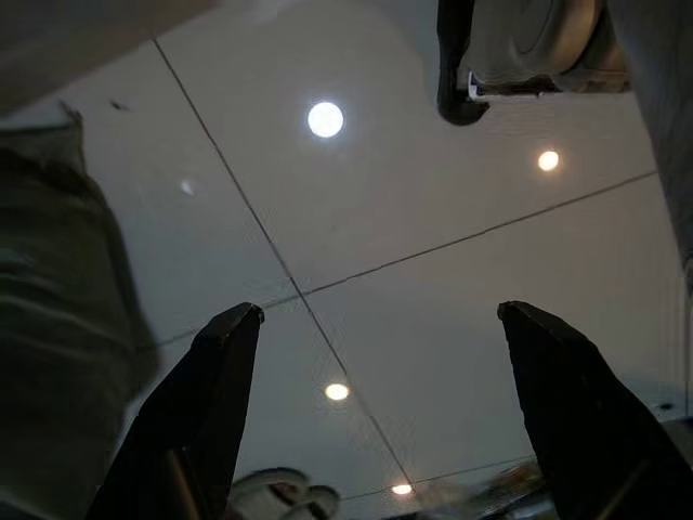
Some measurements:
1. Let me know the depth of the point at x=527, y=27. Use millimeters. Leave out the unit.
239
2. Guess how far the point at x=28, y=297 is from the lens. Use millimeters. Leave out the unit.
557
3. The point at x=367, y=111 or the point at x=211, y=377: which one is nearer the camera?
point at x=211, y=377
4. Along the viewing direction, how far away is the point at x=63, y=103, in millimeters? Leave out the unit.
593
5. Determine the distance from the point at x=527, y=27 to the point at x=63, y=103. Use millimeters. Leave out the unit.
610
